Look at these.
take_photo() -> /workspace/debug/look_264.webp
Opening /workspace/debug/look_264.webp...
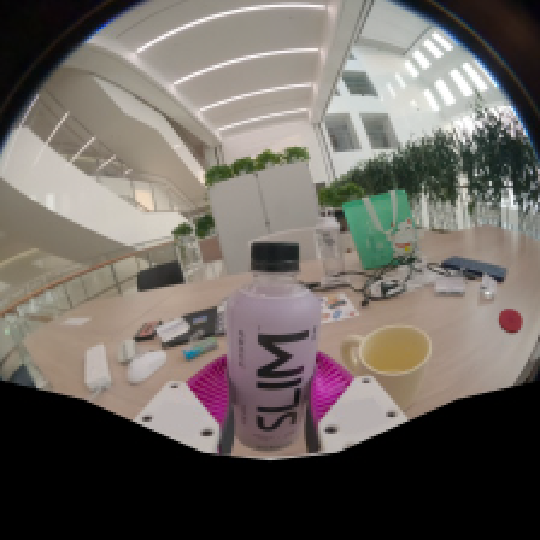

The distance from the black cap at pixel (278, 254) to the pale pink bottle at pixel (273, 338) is 4 centimetres.
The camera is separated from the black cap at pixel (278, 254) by 10 centimetres.
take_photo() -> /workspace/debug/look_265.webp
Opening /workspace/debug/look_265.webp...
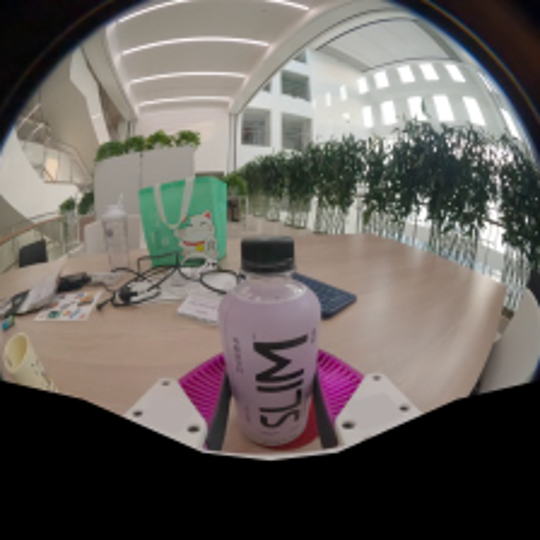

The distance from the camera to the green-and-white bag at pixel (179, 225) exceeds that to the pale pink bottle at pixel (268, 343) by 46 centimetres.
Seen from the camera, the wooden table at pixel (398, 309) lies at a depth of 37 centimetres.
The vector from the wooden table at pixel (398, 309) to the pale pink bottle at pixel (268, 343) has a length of 39 centimetres.
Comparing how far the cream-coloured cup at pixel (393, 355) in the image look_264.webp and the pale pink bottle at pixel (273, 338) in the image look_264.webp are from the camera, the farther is the cream-coloured cup.
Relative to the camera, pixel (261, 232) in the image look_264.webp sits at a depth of 308 centimetres.
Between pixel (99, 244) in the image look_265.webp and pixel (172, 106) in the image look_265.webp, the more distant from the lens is pixel (172, 106) in the image look_265.webp.
